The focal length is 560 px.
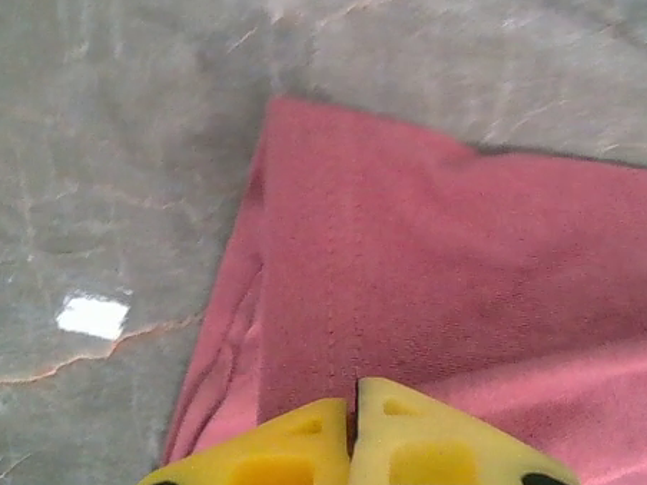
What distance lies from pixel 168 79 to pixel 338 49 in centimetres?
4.5

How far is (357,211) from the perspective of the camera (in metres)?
0.158

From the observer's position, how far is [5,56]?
0.456ft

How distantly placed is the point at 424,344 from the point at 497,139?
6.5 cm

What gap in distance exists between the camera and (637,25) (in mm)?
153

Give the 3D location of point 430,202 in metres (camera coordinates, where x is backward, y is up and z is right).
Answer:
(-0.162, 0.012, 0.031)

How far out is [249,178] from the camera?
15.5 cm

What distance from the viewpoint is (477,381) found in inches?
6.97

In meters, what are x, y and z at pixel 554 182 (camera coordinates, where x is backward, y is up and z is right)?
(-0.165, 0.018, 0.070)

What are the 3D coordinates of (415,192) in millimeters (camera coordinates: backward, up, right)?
(-161, 14, 27)

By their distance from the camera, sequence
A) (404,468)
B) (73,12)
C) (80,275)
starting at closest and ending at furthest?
(404,468) → (73,12) → (80,275)

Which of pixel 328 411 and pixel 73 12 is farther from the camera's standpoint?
pixel 73 12

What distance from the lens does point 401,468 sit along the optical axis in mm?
71

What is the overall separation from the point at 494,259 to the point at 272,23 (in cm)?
9.4

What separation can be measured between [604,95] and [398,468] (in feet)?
0.442

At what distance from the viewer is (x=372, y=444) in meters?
0.071

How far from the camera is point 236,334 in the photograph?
6.58 inches

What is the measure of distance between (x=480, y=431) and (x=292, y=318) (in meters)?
0.092

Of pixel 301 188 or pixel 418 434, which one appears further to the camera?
pixel 301 188

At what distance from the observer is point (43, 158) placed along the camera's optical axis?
0.148 meters

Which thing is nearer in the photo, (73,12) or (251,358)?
(73,12)

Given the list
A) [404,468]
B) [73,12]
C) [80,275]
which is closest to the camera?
[404,468]

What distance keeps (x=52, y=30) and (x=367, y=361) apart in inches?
4.86
